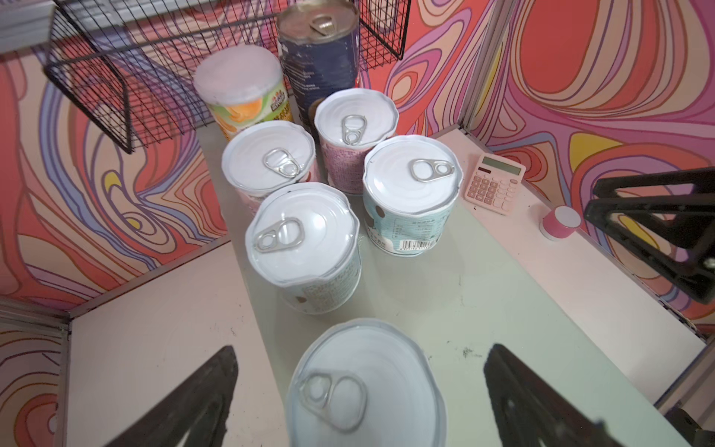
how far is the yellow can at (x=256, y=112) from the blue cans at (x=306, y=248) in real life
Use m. about 0.135m
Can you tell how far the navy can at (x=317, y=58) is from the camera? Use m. about 0.214m
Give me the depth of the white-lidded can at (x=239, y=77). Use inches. about 8.5in
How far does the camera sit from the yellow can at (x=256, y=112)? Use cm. about 22.3cm
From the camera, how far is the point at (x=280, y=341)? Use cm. about 19.1cm
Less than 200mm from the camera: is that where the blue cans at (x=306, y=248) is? yes
